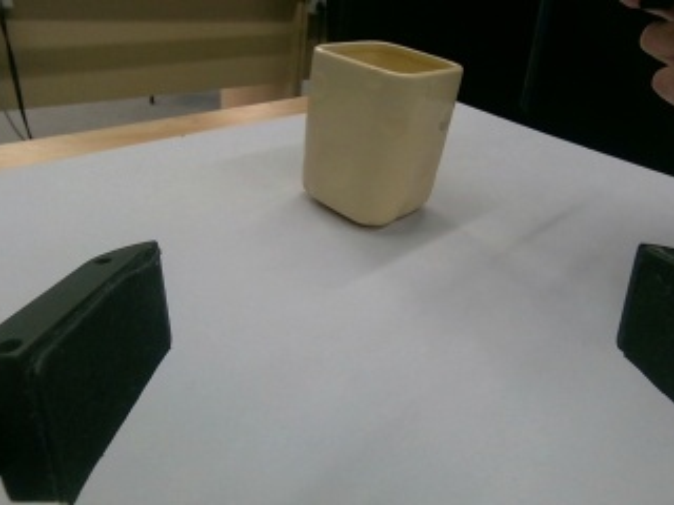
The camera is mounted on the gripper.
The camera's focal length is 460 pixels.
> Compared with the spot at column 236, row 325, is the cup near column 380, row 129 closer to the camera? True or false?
false
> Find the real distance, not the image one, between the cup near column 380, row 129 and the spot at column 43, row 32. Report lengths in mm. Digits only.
1449
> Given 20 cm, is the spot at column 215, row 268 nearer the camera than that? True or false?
false
